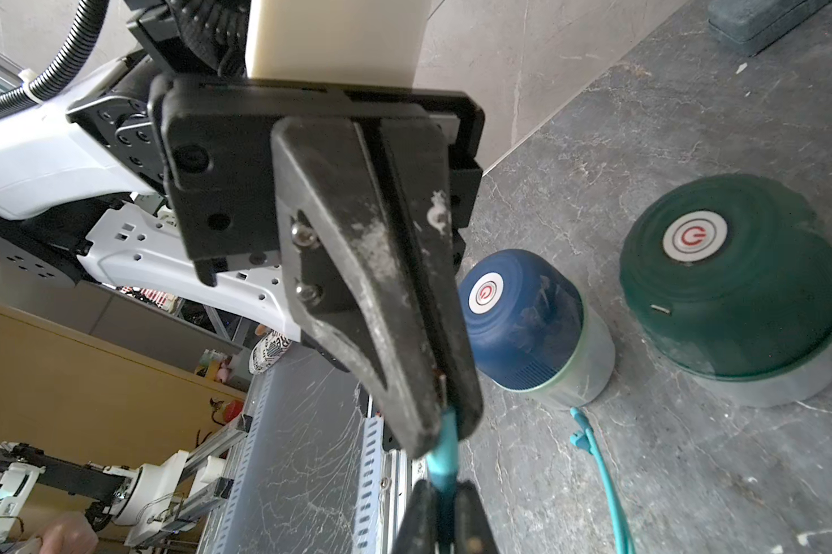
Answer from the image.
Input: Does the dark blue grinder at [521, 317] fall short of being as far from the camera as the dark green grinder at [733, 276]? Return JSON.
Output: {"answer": "no"}
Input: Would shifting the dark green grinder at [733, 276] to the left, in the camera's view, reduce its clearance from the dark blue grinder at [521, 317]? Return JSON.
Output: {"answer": "yes"}
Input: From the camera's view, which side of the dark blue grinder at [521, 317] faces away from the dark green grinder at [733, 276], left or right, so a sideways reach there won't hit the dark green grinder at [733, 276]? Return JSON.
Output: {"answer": "left"}
